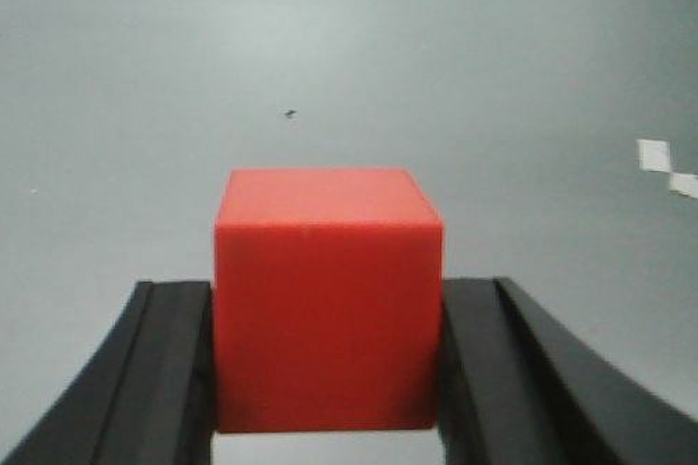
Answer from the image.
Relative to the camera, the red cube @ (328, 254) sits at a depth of 9.5 cm.
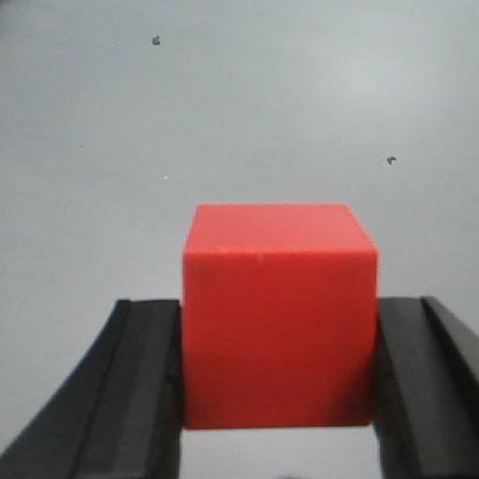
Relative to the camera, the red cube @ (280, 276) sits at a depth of 10.0 cm.
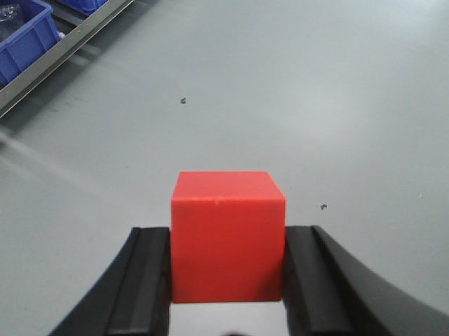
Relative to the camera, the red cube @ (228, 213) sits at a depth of 9.9 cm.
